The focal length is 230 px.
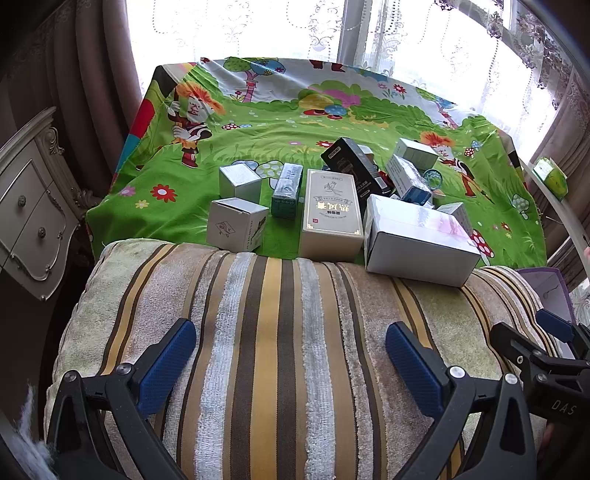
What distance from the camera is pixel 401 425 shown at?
68 mm

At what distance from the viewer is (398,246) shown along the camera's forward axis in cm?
14.0

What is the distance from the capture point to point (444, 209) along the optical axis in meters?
0.221

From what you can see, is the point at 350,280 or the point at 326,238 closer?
the point at 350,280

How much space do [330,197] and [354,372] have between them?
0.518ft

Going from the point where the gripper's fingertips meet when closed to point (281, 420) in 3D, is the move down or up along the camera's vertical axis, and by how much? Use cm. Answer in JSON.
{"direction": "down", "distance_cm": 3.0}

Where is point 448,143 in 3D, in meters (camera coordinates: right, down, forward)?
(0.432, -0.307, 0.456)

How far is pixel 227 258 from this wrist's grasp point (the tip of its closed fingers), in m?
0.059

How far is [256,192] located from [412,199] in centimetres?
17.9

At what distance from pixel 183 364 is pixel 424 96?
33.63 inches

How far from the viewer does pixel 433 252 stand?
0.136 m

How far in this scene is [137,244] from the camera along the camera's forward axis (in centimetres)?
15.8

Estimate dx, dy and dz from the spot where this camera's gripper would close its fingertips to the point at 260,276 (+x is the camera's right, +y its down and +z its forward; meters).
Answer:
(-0.018, -0.022, 0.005)

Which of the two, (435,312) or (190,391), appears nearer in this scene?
(190,391)

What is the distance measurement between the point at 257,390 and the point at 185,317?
55 millimetres

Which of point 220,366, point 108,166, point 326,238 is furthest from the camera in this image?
point 108,166

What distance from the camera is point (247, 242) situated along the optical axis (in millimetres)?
194

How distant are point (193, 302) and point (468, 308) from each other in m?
0.181

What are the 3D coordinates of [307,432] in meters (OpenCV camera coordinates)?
(0.006, 0.069, 0.069)

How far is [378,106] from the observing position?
496 mm

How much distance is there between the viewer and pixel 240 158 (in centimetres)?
32.3

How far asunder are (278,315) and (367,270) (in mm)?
78

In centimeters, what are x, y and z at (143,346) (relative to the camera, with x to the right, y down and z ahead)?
(-7.6, 4.7, 9.2)

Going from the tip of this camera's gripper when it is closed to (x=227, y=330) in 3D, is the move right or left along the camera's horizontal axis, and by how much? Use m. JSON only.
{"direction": "left", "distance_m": 0.031}

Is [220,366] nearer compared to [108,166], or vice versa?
[220,366]

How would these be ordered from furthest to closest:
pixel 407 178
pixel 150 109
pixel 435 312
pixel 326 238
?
1. pixel 150 109
2. pixel 407 178
3. pixel 326 238
4. pixel 435 312

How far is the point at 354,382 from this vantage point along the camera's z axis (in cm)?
8.6
